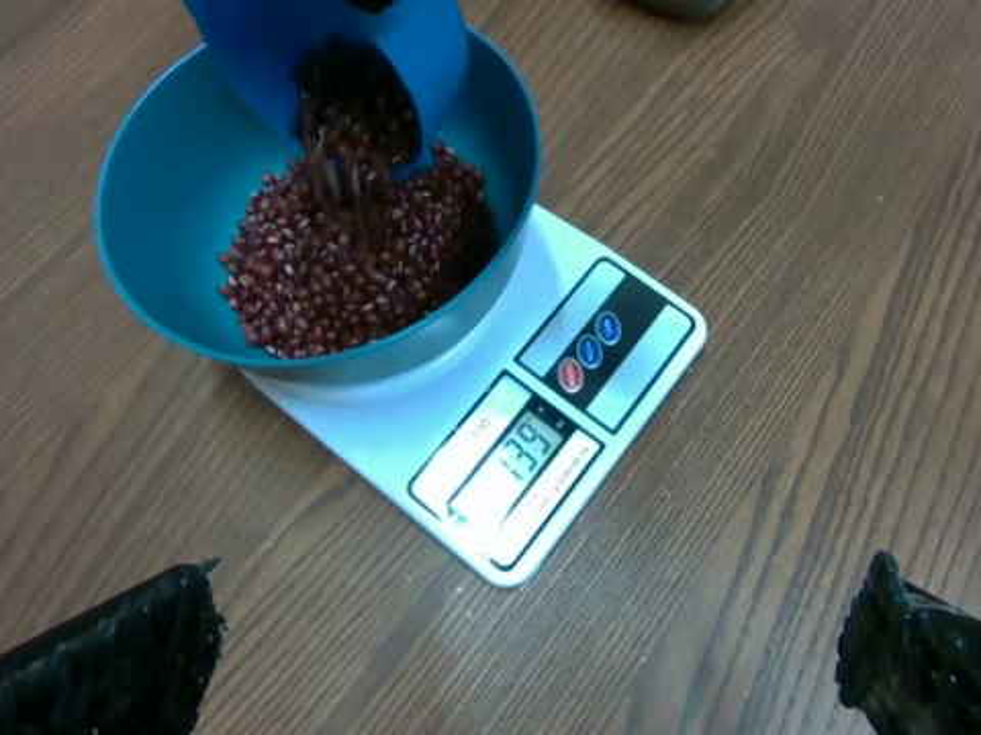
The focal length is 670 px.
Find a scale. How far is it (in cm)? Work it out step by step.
Pixel: (487, 437)
Edges: (378, 488), (588, 237)
Size in the image = √((588 - 378)² + (488 - 237)²) = 327 px
Real size ≈ 14.9 cm
Depth = focal length × real size / size in the image = 670 × 14.9 / 327 = 30.5 cm
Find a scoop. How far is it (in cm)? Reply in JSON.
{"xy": [260, 33], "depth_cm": 22.3}
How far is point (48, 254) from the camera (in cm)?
36.0
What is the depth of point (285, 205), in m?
0.29
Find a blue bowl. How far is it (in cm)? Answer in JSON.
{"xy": [197, 150], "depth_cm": 28.2}
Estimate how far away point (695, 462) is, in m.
0.29
